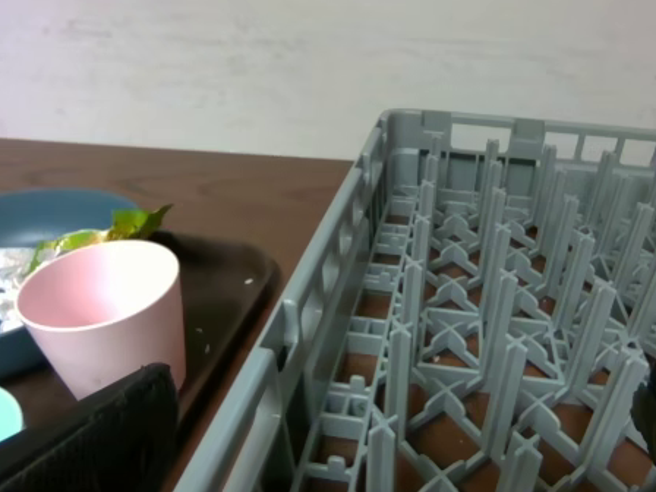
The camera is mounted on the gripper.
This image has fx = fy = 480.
[request] If you read the photo like a line of English text, does the blue plate at 16,218 come after or before the middle?
[reply] Before.
[request] To spot the white-pink cup at 98,305 near the beginning of an edge-to-edge sweep of the photo, should the sweep begin at the left or right edge?
[reply] Left.
[request] Suppose a hand presses on the camera-view right side of the white-pink cup at 98,305 and shoves it sideways; will the white-pink cup at 98,305 go away from the gripper or toward the gripper?
[reply] Away from the gripper.
